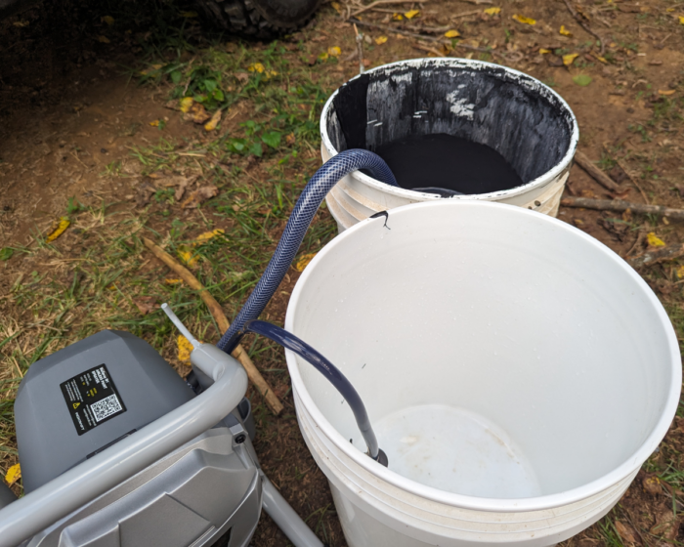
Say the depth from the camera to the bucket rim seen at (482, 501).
40.0 centimetres.
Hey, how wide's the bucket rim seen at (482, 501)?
27.9 centimetres.
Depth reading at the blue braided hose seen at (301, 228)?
59.7 centimetres.
